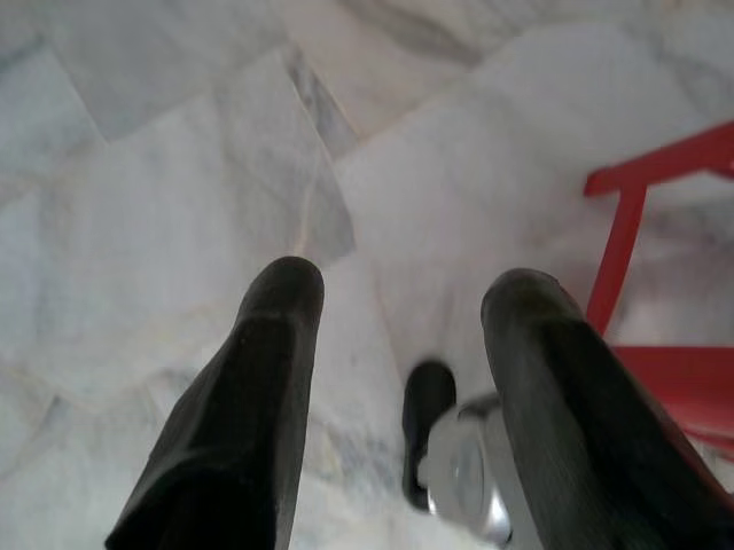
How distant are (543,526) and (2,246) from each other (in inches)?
33.21

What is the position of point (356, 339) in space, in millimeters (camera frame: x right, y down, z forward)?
(-19, 94, 661)

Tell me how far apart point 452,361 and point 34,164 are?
692mm

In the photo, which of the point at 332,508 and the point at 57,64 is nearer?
the point at 332,508

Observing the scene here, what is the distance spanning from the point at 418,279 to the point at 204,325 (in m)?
0.315

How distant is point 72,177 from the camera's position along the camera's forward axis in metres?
0.696

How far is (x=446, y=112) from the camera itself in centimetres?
69.7

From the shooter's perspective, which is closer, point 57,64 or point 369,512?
point 369,512

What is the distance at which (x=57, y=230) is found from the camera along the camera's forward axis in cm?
68.8

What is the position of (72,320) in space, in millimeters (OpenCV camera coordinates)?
(-434, 68, 674)

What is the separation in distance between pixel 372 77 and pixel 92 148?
43.9cm

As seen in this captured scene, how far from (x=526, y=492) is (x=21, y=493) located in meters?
0.821

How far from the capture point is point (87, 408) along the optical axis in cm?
66.2

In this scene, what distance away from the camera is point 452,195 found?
0.683 m

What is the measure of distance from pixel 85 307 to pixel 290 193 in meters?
0.344

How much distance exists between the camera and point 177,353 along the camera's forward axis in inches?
26.26

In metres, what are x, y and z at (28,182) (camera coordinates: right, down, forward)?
(-0.516, -0.138, 0.697)

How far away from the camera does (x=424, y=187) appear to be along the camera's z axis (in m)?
0.684

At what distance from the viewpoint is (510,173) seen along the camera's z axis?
27.03 inches

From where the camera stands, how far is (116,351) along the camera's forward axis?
669 millimetres

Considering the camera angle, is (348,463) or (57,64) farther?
(57,64)
